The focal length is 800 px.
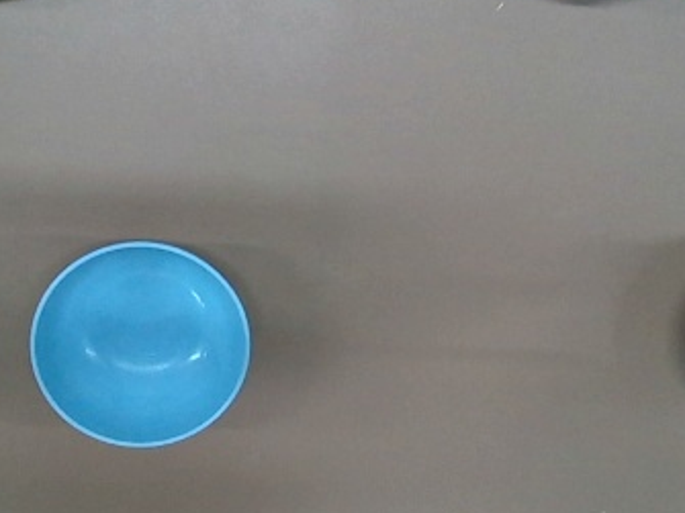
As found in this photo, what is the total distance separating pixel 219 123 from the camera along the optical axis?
505mm

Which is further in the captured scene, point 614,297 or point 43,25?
point 614,297

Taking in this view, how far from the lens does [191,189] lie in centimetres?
51.2

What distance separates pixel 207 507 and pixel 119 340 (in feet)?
0.48

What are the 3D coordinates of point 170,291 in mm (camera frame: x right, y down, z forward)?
(-114, 23, 517)

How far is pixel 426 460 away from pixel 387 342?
10.0 cm

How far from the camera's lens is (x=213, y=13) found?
1.599 ft

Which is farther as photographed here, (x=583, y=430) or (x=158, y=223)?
(x=583, y=430)

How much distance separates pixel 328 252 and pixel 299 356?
0.08 m

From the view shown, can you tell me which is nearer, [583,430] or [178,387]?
[178,387]

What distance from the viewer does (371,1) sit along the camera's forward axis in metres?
0.51

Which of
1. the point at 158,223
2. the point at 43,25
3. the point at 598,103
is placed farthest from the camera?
the point at 598,103

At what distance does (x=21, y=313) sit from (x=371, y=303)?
9.34 inches

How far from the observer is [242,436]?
564 mm

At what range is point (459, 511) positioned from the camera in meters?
0.61

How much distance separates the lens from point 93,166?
19.54 inches

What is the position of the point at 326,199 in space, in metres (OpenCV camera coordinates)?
(-0.012, -0.038, 0.532)

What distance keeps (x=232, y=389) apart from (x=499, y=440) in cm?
21.6

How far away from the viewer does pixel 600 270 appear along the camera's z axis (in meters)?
0.59

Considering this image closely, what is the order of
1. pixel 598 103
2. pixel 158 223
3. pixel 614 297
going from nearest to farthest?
pixel 158 223, pixel 598 103, pixel 614 297

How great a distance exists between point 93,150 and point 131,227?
5.6cm

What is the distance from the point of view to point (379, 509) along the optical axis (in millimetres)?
600

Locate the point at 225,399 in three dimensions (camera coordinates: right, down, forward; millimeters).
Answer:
(-76, 92, 510)
